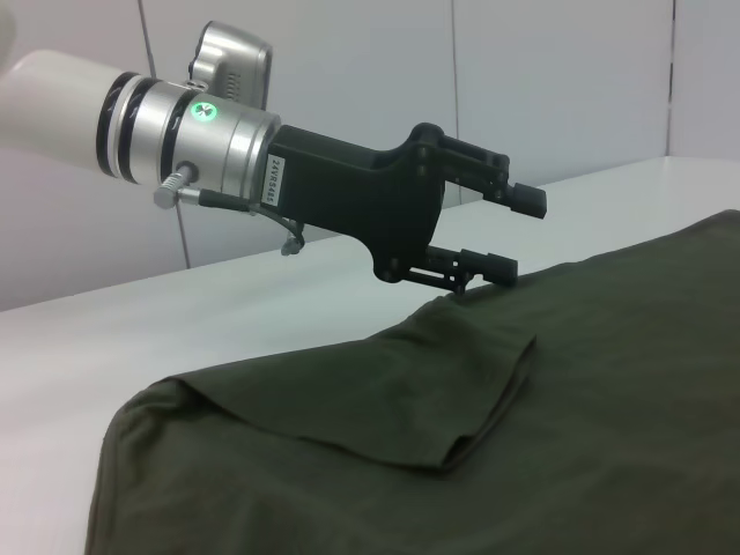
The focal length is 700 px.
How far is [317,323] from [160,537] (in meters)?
0.270

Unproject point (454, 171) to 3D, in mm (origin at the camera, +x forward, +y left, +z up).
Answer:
(403, -45, 62)

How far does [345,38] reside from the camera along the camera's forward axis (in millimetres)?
866

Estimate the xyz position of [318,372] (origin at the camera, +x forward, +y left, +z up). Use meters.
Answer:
(0.461, 0.038, -0.062)

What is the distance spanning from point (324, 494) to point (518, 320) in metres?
0.245

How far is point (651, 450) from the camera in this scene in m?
0.359

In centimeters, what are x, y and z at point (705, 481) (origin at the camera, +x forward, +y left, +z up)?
(33.0, -15.4, -9.5)

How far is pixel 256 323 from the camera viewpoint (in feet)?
1.955

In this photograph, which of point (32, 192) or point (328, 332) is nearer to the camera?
point (328, 332)

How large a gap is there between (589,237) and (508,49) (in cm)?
35.3

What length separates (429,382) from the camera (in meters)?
0.448

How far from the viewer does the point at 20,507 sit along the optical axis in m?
0.367

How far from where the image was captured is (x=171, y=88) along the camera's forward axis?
41.7 cm

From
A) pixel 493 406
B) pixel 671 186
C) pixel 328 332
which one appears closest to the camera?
pixel 493 406

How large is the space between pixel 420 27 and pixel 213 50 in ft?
1.704

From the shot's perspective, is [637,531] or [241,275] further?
[241,275]

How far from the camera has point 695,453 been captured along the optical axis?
0.354 meters

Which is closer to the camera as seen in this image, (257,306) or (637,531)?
(637,531)

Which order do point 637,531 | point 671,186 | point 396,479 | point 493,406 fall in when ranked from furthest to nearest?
point 671,186 → point 493,406 → point 396,479 → point 637,531

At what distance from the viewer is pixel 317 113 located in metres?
0.872

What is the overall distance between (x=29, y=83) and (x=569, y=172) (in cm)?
84.9

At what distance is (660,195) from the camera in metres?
0.918

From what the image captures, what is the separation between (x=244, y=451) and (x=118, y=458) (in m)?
0.070
